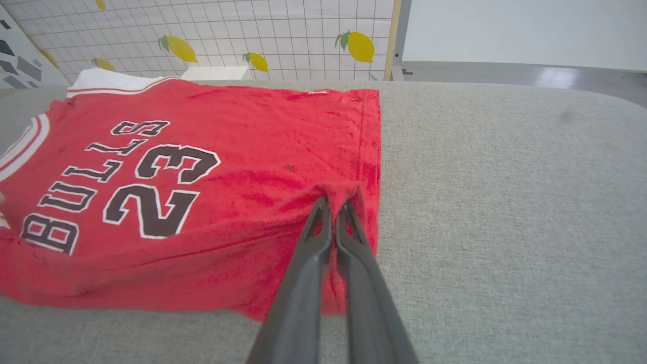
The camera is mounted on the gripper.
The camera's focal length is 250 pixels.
Operator: Please tell me the depth of the spot at pixel <440, 110> as seen from the camera. [inches]
Robot: ~11.1 inches
Operator: Give me the depth of the spot at pixel <446, 246>. [inches]
Robot: ~6.9 inches
Operator: Say the depth of the spot at pixel <583, 40>. [inches]
Robot: ~32.2 inches
Operator: Depth reading at the spot at pixel <604, 85> (inches)?
Robot: ~36.4 inches
Operator: The spot at pixel <471, 195> and the spot at pixel <310, 109>: how much farther off is the second one (inches)?
Robot: ~3.1 inches
Operator: Distance between the spot at pixel <446, 246> and the spot at pixel <604, 85> please
[inches]
Robot: ~52.4 inches
